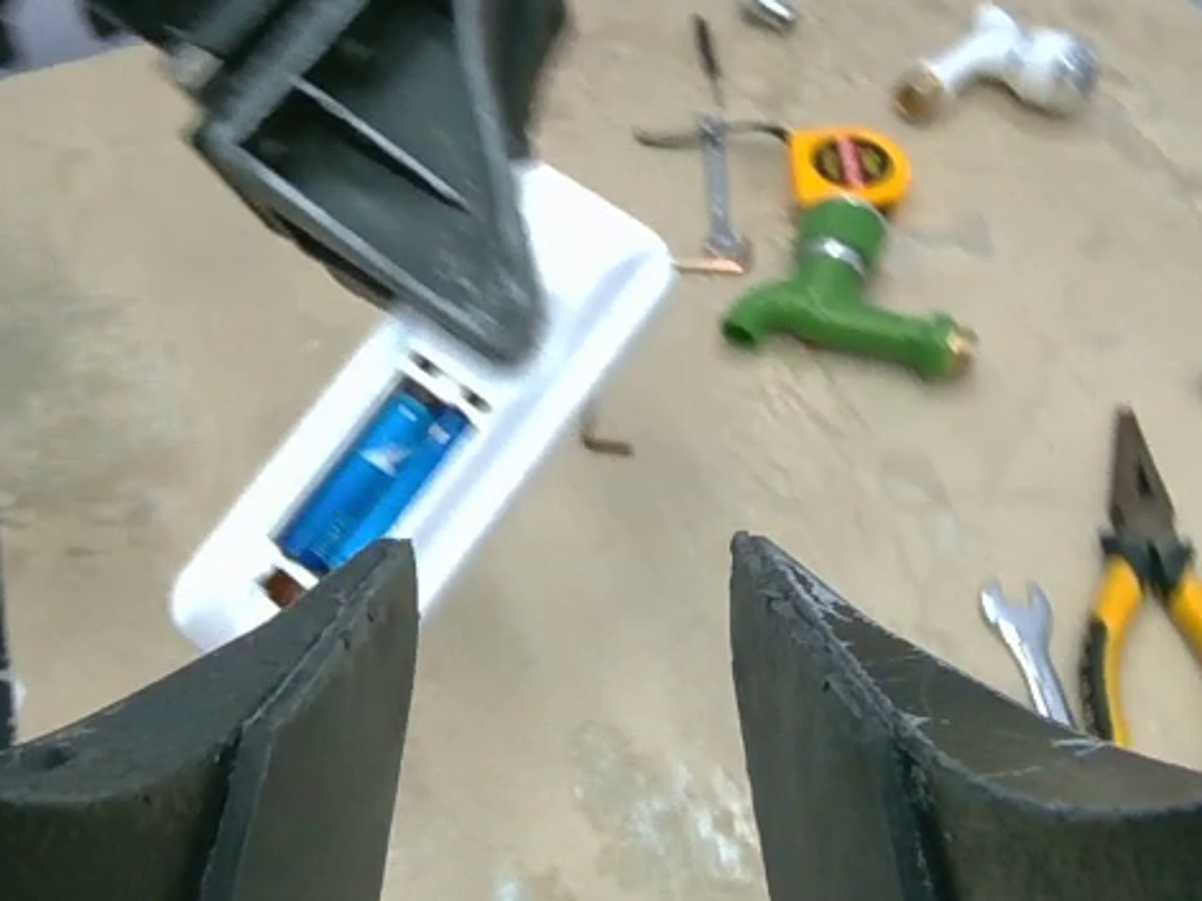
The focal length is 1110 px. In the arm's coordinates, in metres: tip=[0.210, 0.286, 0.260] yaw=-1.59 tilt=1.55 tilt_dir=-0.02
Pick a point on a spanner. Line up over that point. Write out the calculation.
Spanner: at (1019, 621)
Where the gripper would land: below the picture
Error right in the picture ≈ 0.148 m
Error up in the picture ≈ 0.121 m
Picture right, in the arm's axes = (cos(yaw), sin(yaw)) = (cos(-1.59), sin(-1.59)) = (-0.019, -1.000)
Picture up, in the arm's axes = (-sin(yaw), cos(yaw)) = (1.000, -0.019)
Move = error right × picture right + error up × picture up = 0.148 × (-0.019, -1.000) + 0.121 × (1.000, -0.019) = (0.118, -0.150) m
Target = tip + move = (0.210, 0.286) + (0.118, -0.150) = (0.328, 0.136) m
Distance to move = √(0.118² + (-0.150)²) = 0.191 m
Lined up already (within 0.02 m)? 0.191 ≥ 0.02, so no
